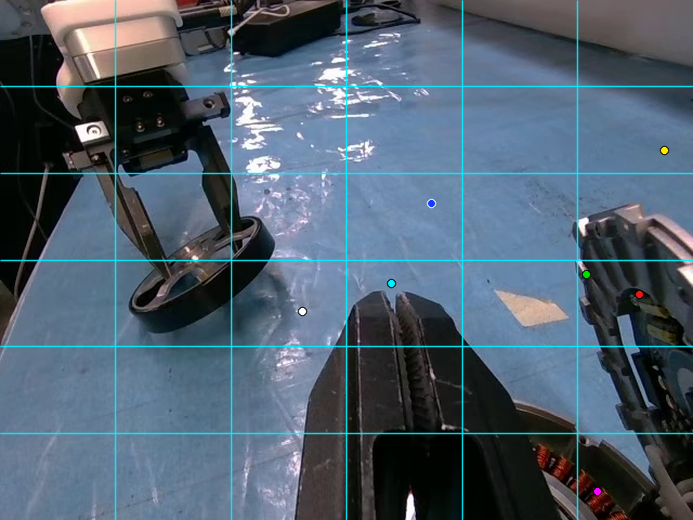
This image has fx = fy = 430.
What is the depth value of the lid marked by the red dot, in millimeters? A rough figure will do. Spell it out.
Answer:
Ninety-three millimetres.
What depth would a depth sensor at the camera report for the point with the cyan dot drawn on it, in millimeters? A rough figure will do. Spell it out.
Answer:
Two hundred forty-four millimetres.
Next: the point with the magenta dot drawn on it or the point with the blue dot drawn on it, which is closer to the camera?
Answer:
The point with the magenta dot drawn on it.
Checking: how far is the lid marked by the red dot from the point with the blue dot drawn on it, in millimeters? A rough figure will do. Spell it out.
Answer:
Two hundred twenty-two millimetres.
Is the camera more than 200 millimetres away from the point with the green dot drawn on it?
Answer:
No.
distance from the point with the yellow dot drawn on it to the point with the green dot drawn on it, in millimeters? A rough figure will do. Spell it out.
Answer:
Three hundred thirty-seven millimetres.
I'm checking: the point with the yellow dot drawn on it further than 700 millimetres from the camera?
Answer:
No.
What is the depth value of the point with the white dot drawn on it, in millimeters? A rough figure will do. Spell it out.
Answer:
Two hundred thirty-three millimetres.
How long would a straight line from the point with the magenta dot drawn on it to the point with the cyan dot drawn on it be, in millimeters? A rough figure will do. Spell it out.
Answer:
One hundred thirty-eight millimetres.
